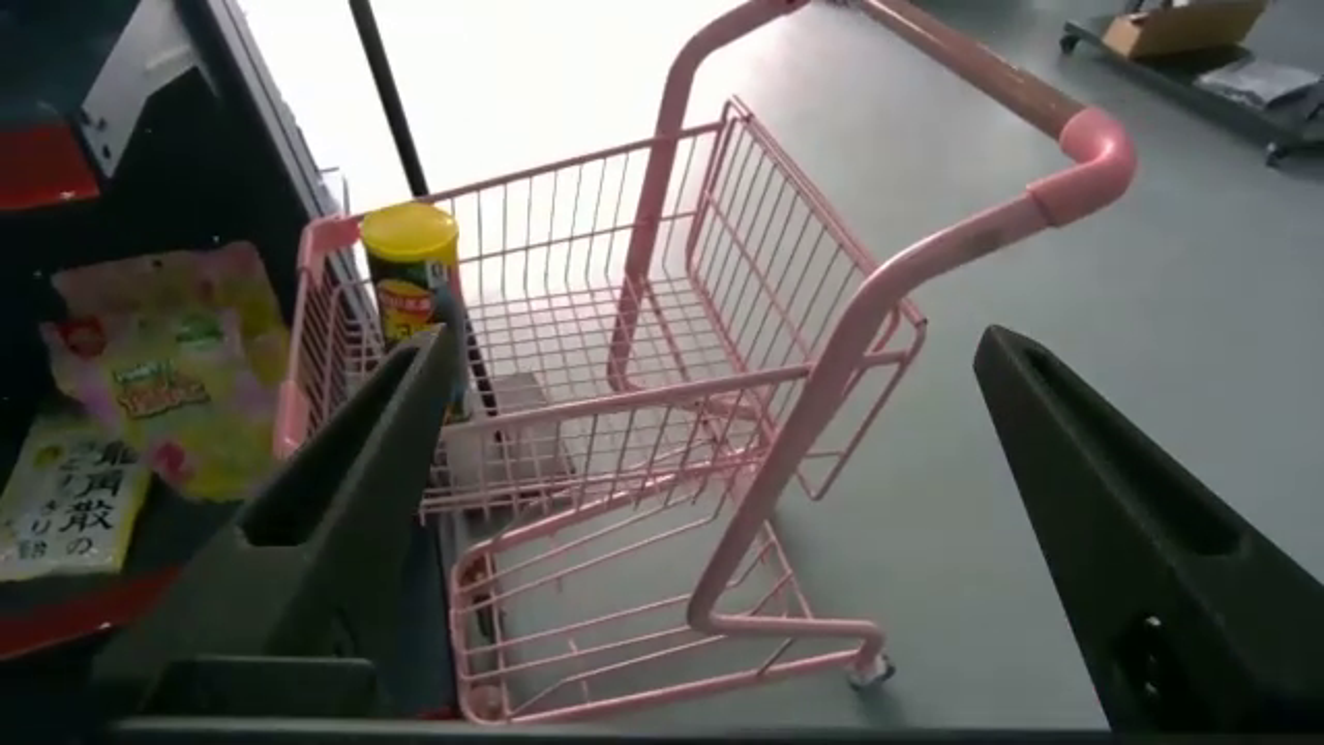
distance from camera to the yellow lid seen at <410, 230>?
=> From the lens, the yellow lid seen at <410, 230> is about 49.3 cm away.
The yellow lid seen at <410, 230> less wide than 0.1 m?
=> Yes
